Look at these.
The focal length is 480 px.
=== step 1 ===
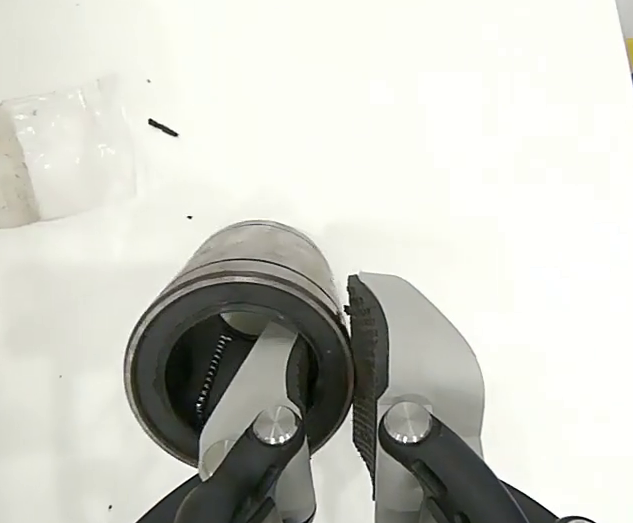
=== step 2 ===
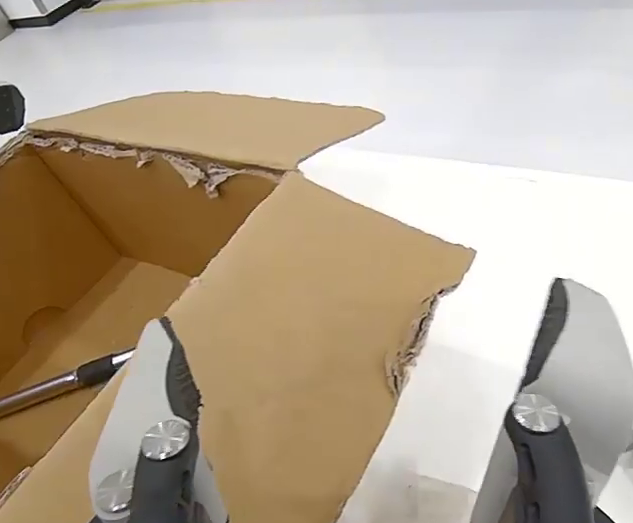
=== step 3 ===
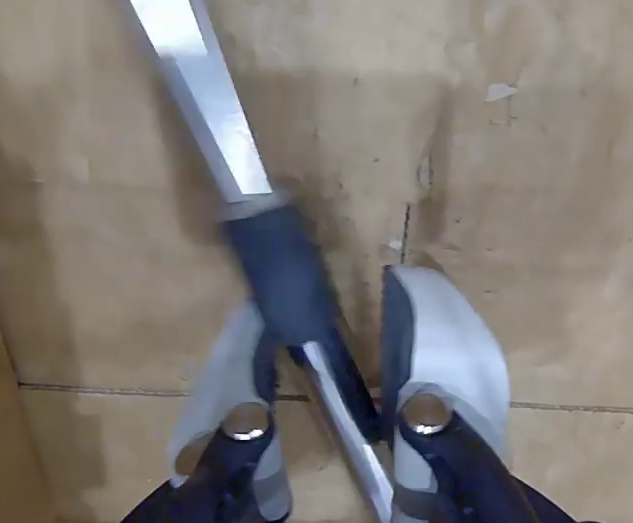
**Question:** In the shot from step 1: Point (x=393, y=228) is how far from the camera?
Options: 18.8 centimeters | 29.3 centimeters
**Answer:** 18.8 centimeters

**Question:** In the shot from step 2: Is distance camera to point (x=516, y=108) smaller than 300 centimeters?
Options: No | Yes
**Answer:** Yes

